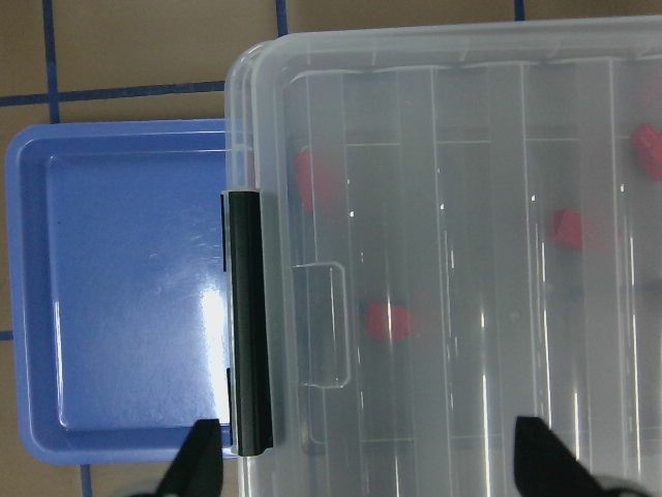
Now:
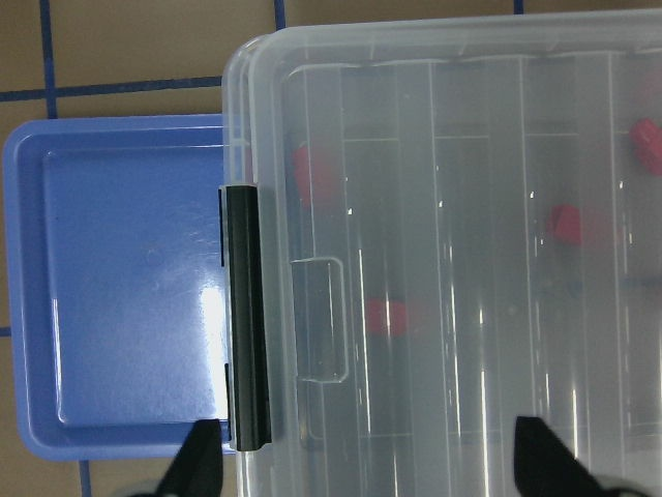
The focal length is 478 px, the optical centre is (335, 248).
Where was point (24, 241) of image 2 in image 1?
[26, 245]
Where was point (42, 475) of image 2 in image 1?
[43, 479]
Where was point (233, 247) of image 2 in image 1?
[235, 252]
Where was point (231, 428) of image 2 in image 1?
[232, 432]
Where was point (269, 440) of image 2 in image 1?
[270, 445]
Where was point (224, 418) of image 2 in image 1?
[226, 423]
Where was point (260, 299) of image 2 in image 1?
[262, 304]
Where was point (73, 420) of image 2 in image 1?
[75, 424]
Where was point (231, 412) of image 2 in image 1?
[232, 417]
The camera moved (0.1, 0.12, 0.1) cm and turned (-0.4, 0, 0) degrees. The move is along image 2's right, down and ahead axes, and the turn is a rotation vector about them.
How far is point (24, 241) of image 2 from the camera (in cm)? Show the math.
Match in image 1: (26, 245)
Lens distortion: small
Without the rotation = (26, 245) rotated by (0.4, 0, 0) degrees = (26, 242)
Parallax in x = 26 - 24 = 2 px, too small to triangulate
Depth ≈ 46.4 cm
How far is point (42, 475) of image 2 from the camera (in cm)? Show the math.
Match in image 1: (43, 479)
Lens distortion: small
Without the rotation = (43, 479) rotated by (0.4, 0, 0) degrees = (44, 475)
Parallax in x = 44 - 42 = 2 px, too small to triangulate
Depth ≈ 49.0 cm
